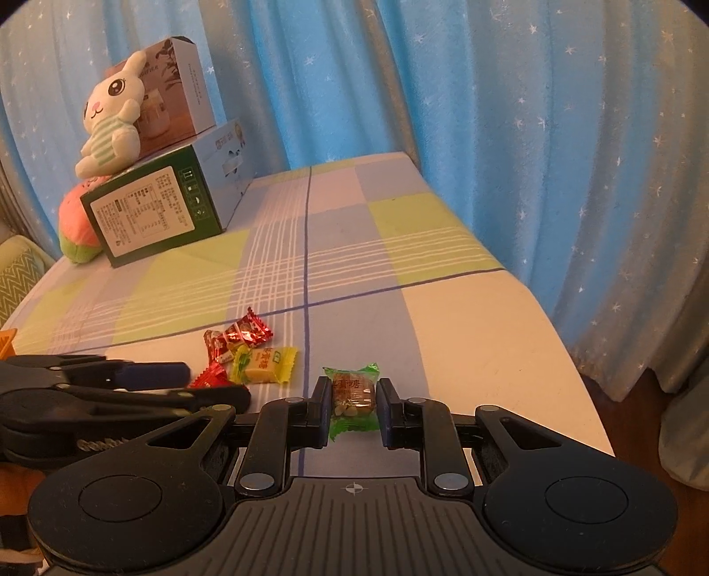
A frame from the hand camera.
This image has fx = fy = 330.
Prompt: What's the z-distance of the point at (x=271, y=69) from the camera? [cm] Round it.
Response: 51 cm.

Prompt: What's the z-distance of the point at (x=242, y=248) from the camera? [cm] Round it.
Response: 36 cm.

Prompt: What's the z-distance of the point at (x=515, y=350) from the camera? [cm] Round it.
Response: 20 cm.

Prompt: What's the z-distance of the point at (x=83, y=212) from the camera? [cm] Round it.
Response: 40 cm.

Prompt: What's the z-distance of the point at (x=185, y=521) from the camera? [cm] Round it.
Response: 4 cm.

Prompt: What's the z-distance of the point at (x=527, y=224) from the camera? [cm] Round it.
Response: 61 cm.

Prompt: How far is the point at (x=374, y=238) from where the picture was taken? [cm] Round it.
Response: 33 cm.

